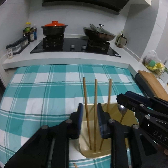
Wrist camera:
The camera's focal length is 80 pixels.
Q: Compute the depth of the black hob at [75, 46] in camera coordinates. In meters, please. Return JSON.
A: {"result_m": 0.600}
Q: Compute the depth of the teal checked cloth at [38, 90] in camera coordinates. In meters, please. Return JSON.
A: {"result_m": 0.328}
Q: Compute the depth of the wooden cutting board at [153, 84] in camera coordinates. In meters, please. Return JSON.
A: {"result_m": 0.387}
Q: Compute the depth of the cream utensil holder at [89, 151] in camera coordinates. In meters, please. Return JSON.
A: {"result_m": 0.188}
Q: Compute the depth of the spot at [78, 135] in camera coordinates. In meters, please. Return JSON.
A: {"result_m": 0.067}
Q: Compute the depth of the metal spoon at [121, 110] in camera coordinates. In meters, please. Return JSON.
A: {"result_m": 0.186}
